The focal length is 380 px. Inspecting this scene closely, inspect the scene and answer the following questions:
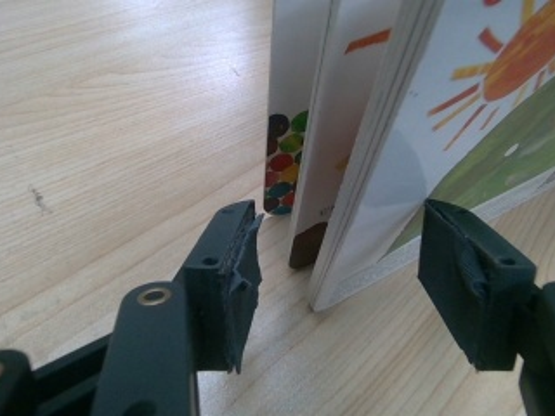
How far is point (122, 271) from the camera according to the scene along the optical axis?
147 millimetres

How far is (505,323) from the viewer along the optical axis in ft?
0.201

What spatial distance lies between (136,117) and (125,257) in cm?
8.1

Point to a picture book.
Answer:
(489,113)

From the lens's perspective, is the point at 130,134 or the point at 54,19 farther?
the point at 54,19

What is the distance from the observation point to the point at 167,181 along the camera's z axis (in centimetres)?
17.4

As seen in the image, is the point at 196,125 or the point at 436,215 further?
the point at 196,125

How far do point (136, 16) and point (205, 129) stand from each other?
11.7cm

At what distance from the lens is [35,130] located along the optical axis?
18.6 cm

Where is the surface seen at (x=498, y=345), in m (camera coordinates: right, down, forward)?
(0.038, 0.024, 0.062)

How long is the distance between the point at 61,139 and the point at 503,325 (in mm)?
194

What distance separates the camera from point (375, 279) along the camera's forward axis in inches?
5.84

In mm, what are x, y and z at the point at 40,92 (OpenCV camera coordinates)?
(-123, -60, 202)

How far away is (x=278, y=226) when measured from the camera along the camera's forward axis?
0.164 metres

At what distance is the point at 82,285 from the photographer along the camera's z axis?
0.143m

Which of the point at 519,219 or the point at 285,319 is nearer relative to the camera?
the point at 285,319

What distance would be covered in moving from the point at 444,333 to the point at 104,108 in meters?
0.192

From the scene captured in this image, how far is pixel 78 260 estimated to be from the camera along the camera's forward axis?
14.8cm
